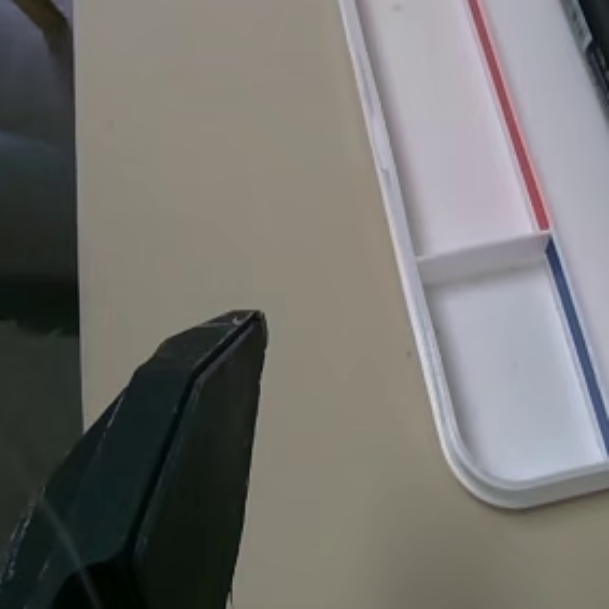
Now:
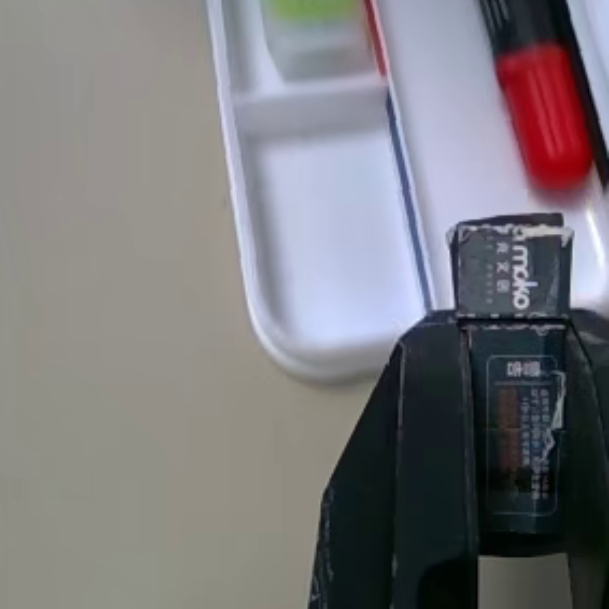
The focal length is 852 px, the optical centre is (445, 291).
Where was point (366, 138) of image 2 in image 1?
[530, 280]
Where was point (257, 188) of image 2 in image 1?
[438, 334]
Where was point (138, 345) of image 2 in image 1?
[347, 484]
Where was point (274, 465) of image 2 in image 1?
[477, 591]
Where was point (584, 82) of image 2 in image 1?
out of view
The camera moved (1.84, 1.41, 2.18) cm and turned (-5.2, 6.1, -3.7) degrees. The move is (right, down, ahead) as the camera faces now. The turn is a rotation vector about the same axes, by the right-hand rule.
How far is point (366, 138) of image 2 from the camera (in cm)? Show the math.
Same point in image 1: (530, 280)
Lens distortion: small
With the camera's turn undone = (530, 280) rotated by (5.2, -6.1, 3.7) degrees = (442, 205)
Shift in x = 442 - 366 = 76 px
Pixels from centre = 442 - 445 = -3 px
Depth = (focal length * move right - pixels from centre * move ahead) / shift = (852 * 1.84 - (-3) * 2.18) / 76 = (1567.68 - (-6.54)) / 76 = 1574.22 / 76 = 20.7 cm
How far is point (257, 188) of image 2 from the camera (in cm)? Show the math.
Same point in image 1: (438, 334)
Lens distortion: small
With the camera's turn undone = (438, 334) rotated by (5.2, -6.1, 3.7) degrees = (347, 253)
Shift in x = 347 - 257 = 90 px
Pixels from centre = 347 - 445 = -98 px
Depth = (focal length * move right - pixels from centre * move ahead) / shift = (852 * 1.84 - (-98) * 2.18) / 90 = (1567.68 - (-213.64)) / 90 = 1781.32 / 90 = 19.8 cm
